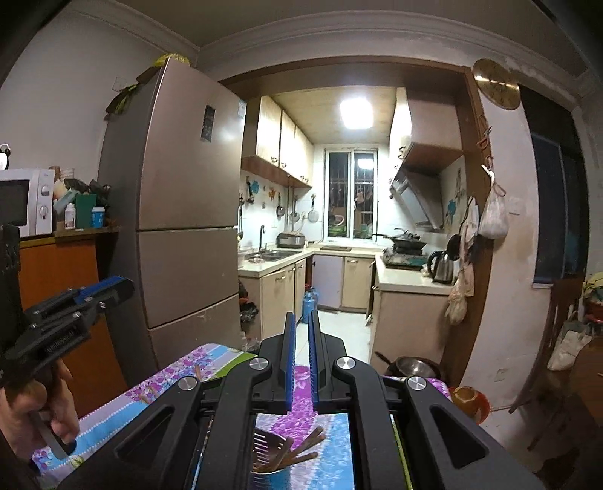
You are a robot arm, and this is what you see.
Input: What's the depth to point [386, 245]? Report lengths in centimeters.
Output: 313.0 centimeters.
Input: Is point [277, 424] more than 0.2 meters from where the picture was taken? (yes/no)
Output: Yes.
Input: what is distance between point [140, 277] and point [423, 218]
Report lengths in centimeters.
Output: 219.5 centimeters.
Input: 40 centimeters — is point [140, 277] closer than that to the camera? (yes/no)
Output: No.
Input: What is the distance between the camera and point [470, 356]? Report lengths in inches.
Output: 36.7 inches.
